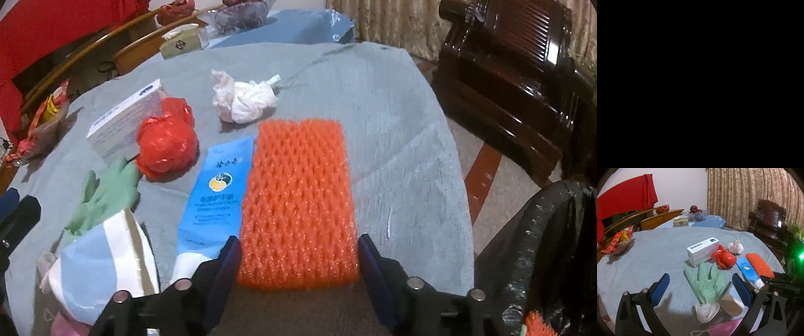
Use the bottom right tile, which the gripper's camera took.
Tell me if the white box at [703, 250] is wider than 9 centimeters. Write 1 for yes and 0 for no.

0

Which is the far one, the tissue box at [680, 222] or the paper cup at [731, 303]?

The tissue box.

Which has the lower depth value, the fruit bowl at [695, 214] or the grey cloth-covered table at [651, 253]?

The grey cloth-covered table.

